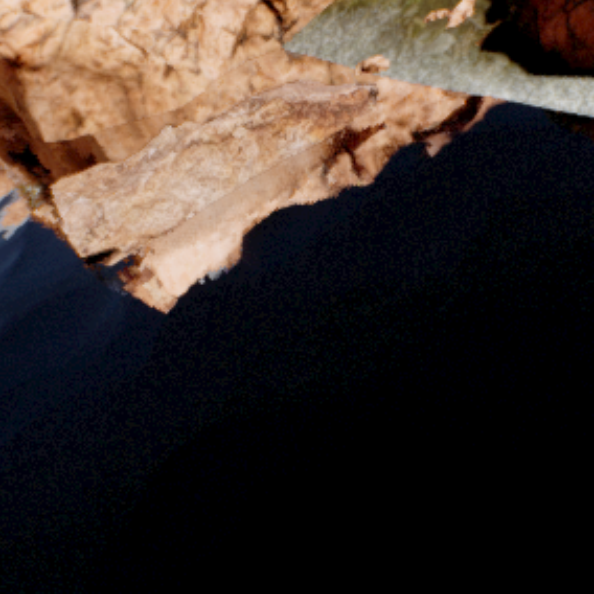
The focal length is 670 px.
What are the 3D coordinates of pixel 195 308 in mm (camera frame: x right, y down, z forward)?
(-2906, 270, 19210)

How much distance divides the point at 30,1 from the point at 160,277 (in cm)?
2306

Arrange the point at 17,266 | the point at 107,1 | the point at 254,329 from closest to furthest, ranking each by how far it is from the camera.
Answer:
1. the point at 254,329
2. the point at 17,266
3. the point at 107,1

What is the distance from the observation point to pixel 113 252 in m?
23.1

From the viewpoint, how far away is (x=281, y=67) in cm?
3272

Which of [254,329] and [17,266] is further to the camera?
[17,266]

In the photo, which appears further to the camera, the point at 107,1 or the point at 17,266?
the point at 107,1

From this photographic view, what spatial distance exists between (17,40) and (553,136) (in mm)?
27236

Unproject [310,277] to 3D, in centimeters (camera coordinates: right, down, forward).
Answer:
(37, -61, 1853)

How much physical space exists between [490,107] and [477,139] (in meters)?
2.02

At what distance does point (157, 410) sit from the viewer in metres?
16.4

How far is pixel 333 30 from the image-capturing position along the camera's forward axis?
32.7 meters

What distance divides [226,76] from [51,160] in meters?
9.99

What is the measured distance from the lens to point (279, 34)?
35.2m

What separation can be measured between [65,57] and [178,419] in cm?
2471

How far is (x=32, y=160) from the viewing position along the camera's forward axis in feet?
113

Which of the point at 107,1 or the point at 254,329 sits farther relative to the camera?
the point at 107,1

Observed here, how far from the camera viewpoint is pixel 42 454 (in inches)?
655

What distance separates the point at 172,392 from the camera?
55.0 feet

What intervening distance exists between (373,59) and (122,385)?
60.4 feet

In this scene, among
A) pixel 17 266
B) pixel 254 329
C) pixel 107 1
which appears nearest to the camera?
pixel 254 329

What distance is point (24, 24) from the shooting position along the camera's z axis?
33407 millimetres

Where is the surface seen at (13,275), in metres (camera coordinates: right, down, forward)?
(-10.54, -0.89, 24.88)
